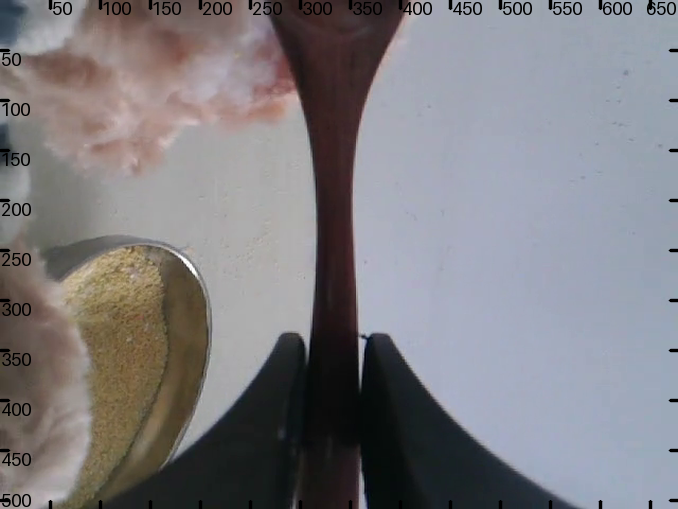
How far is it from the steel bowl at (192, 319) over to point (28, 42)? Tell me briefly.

23 cm

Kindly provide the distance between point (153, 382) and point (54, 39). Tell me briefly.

The distance is about 24 cm.

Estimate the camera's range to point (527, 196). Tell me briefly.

Roughly 48 cm from the viewpoint.

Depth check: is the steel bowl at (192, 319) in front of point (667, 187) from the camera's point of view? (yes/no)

yes

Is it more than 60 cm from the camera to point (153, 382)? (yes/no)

no

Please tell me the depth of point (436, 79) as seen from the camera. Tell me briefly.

It's 48 cm away.

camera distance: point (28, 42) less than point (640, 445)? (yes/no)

yes

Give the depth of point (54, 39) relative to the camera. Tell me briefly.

Close to 10 cm.

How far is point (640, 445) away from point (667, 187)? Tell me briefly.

Looks like 26 cm.

